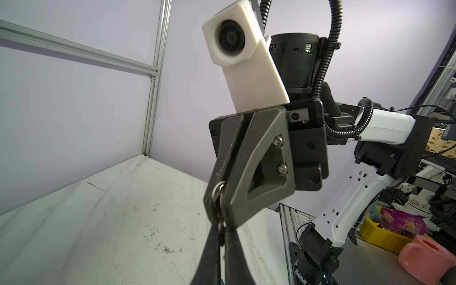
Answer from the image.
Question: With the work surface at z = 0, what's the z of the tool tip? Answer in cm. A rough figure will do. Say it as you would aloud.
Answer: Thirty-three centimetres.

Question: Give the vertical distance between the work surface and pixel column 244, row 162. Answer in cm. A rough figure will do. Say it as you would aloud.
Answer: Thirty-seven centimetres.

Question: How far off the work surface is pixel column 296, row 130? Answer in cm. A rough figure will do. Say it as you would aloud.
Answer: Thirty-nine centimetres.

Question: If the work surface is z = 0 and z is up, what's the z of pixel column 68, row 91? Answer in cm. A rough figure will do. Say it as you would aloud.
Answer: Twenty-seven centimetres.

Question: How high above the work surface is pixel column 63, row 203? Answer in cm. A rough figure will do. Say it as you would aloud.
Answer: Zero centimetres.

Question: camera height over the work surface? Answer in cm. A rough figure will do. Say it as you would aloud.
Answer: Forty centimetres.

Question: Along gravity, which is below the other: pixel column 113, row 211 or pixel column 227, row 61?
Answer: Pixel column 113, row 211.

